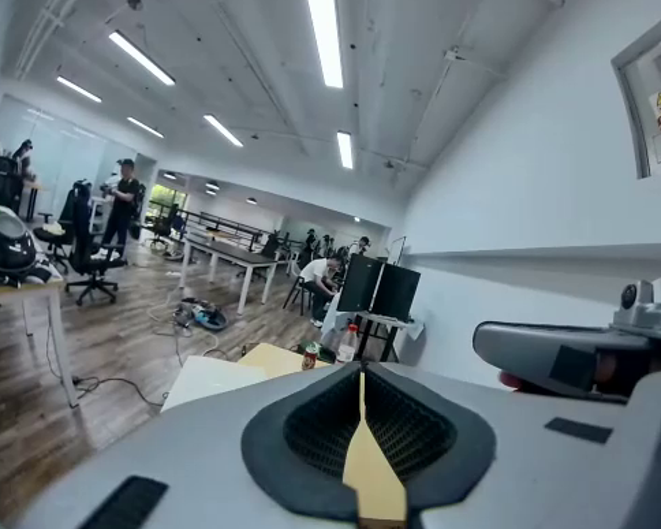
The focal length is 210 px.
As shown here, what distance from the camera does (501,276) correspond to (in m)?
1.00

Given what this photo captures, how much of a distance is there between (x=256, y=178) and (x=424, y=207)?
4.38 metres

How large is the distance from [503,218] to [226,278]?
14.810 feet

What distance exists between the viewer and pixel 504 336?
0.316 feet

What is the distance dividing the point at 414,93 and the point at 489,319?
261.2 cm

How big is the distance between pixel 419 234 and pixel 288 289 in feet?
10.34

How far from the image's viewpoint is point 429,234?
2.31 m

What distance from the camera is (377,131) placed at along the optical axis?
299.7cm

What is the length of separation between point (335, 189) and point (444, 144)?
9.755 feet

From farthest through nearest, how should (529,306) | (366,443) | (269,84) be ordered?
(269,84) > (529,306) > (366,443)

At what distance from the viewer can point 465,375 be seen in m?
1.07

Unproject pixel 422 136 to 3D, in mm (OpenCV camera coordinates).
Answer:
(1266, -1847, 2467)

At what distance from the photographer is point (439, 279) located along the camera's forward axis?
1982mm

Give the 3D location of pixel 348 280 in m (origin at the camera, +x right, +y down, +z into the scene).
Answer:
(0.137, 0.124, 1.547)

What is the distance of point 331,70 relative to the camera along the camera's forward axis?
154.5cm

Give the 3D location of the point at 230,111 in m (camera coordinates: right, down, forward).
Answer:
(-2.489, -3.581, 4.093)

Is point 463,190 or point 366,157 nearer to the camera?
point 463,190

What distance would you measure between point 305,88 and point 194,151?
14.265ft

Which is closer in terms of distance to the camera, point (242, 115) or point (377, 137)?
point (377, 137)

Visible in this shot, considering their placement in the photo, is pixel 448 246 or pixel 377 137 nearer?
pixel 448 246

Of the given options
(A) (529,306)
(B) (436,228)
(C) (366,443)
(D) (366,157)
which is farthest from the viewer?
(D) (366,157)

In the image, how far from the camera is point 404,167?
3.54 metres

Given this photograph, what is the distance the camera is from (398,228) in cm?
455.7
